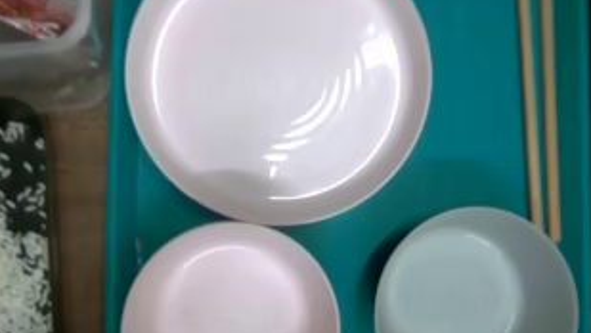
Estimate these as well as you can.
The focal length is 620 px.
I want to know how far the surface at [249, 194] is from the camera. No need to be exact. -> 39 centimetres
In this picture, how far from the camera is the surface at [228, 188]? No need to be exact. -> 38 centimetres
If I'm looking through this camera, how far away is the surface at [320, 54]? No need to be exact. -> 40 centimetres
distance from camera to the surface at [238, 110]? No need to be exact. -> 39 centimetres
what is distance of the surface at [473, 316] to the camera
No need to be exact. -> 40 centimetres
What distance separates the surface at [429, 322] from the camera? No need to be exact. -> 39 centimetres
